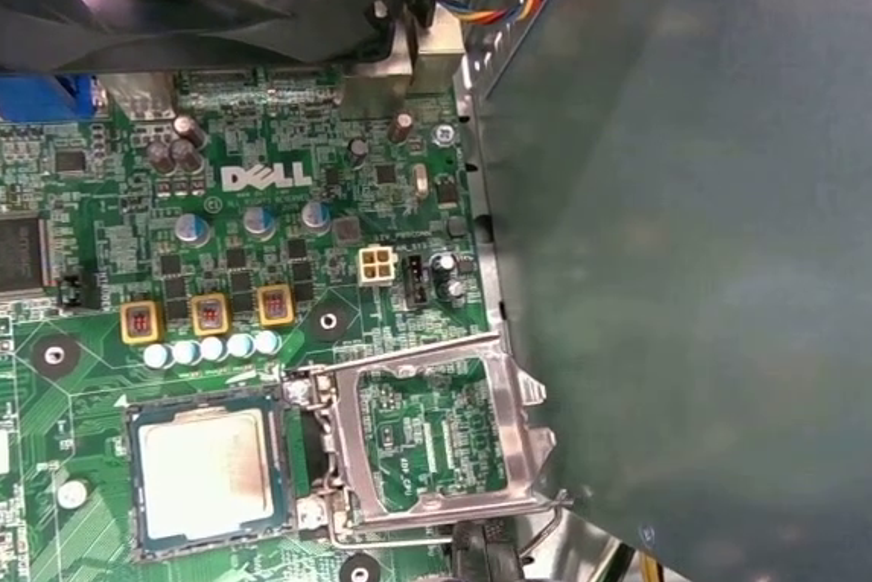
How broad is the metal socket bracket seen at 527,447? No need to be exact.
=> Around 6 cm.
